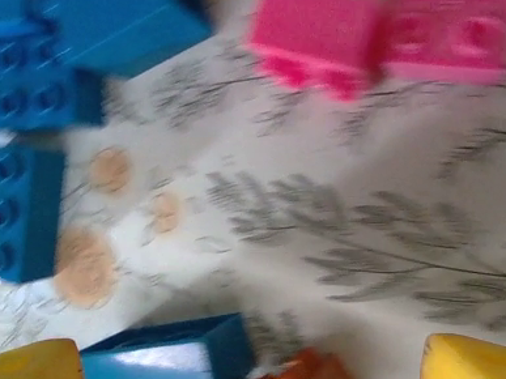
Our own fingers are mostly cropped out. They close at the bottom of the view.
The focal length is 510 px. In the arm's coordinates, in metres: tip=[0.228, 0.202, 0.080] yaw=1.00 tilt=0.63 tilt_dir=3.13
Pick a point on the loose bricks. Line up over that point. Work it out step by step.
Loose bricks: at (13, 96)
Spot straight below the gripper: (329, 299)
Error right in the picture: about -0.103 m
Error up in the picture: about 0.068 m
Picture right, in the arm's axes = (cos(yaw), sin(yaw)) = (cos(1.00), sin(1.00)) = (0.540, 0.841)
Picture up, in the arm's axes = (-sin(yaw), cos(yaw)) = (-0.841, 0.540)
Move = error right * picture right + error up * picture up = -0.103 * (0.540, 0.841) + 0.068 * (-0.841, 0.540) = (-0.113, -0.050) m
Target = tip + move = (0.228, 0.202) + (-0.113, -0.050) = (0.115, 0.152) m
Distance to move = sqrt((-0.113)^2 + (-0.050)^2) = 0.124 m
Lined up before moving (within 0.02 m)? 0.124 >= 0.02, so no
